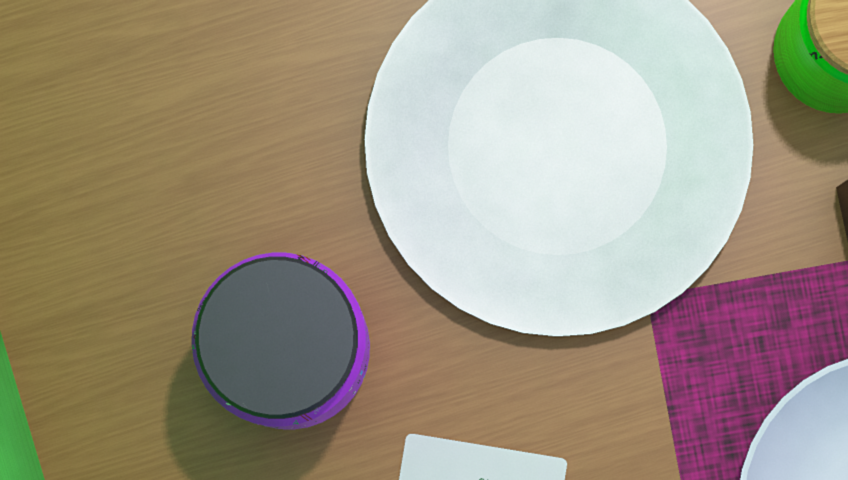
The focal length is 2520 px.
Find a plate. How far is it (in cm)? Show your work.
Position in the image: (559, 156)
Opposite edges: (367, 168), (750, 168)
Size in pixels = 750 - 367 = 383 px
True size ~ 20.1 cm
Distance from the camera = focal length * true size / size in pixels = 2520 * 20.1 / 383 = 132.3 cm
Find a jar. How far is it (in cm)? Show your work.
Position in the image: (280, 341)
Opposite edges: (192, 341), (369, 341)
Size in pixels = 369 - 192 = 177 px
True size ~ 8.7 cm
Distance from the camera = focal length * true size / size in pixels = 2520 * 8.7 / 177 = 123.9 cm
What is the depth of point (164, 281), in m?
1.336
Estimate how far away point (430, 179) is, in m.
1.332
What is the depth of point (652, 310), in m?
1.314
